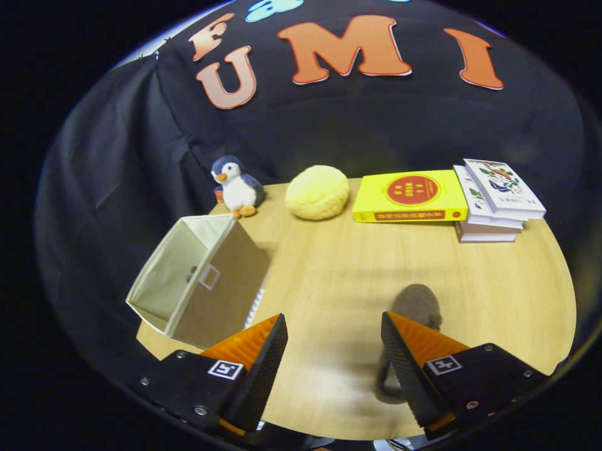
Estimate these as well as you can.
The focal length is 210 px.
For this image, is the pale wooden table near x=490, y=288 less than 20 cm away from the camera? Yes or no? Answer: no
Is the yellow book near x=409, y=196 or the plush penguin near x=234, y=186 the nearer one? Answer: the yellow book
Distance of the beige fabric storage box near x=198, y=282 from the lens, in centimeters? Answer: approximately 28.2 cm
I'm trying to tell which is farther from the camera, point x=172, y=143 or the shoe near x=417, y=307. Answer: point x=172, y=143
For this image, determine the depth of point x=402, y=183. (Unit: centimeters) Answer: approximately 48.1 cm
